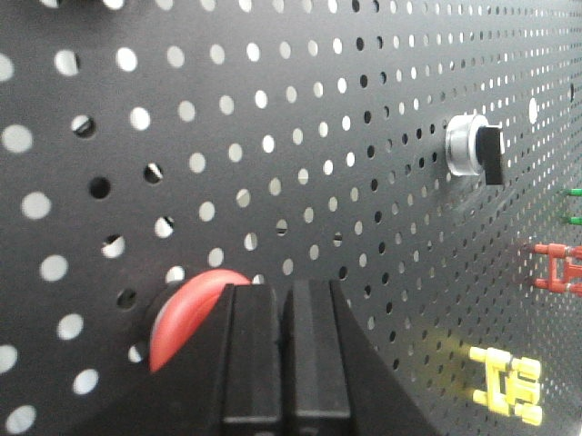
How far off is pixel column 35, row 359 from the black selector knob at pixel column 478, row 151, in cm?
Close to 23.0 cm.
How far off is pixel column 366, row 176 from pixel column 63, row 296, in cm?
Close to 13.2 cm.
How far off is pixel column 509, row 204 from pixel column 425, row 147, in cm?
Close to 14.5 cm.
How far off is pixel column 258, row 140 from pixel column 141, row 291, in cm?
Close to 6.3 cm.
Pixel column 366, row 176 — depth, in cm?
Its depth is about 20.1 cm.
Judging by depth only, is pixel column 35, row 359 nearer to the viewer than the black selector knob at pixel column 478, row 151? True or false?
True.
Let me know whether pixel column 258, row 140 is farther from the camera than 40 cm. True or false?
False.
Give me the depth of pixel column 425, row 147. Give it in cm.
It's 23.8 cm away.
